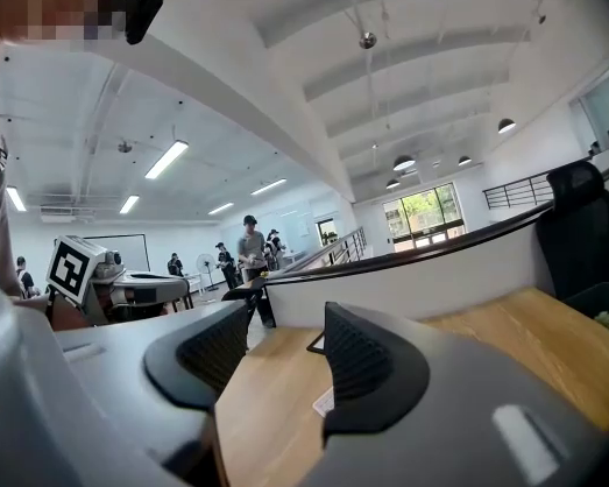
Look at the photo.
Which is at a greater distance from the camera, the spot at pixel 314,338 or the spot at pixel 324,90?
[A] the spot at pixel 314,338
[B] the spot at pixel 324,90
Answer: B
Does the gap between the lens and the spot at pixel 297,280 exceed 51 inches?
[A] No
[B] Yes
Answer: A
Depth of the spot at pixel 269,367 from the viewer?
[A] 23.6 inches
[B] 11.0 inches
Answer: A
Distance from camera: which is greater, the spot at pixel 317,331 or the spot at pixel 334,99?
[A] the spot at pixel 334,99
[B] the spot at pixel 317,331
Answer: A
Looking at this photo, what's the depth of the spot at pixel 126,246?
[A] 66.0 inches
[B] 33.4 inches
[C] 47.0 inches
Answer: A
